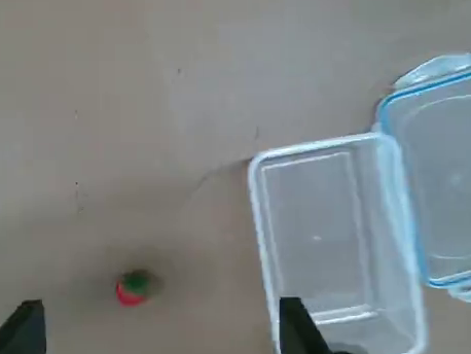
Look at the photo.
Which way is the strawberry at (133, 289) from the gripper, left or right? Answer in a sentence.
For alignment with the strawberry at (133, 289), the direction of travel is left.
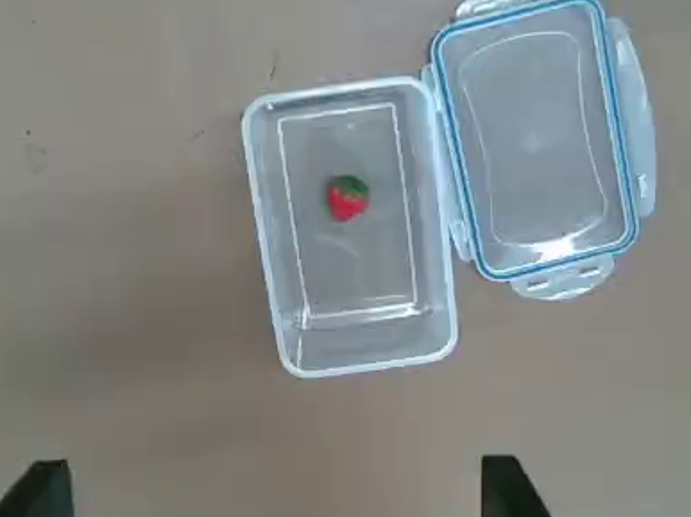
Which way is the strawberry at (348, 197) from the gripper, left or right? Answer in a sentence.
For alignment with the strawberry at (348, 197), the direction of travel is right.
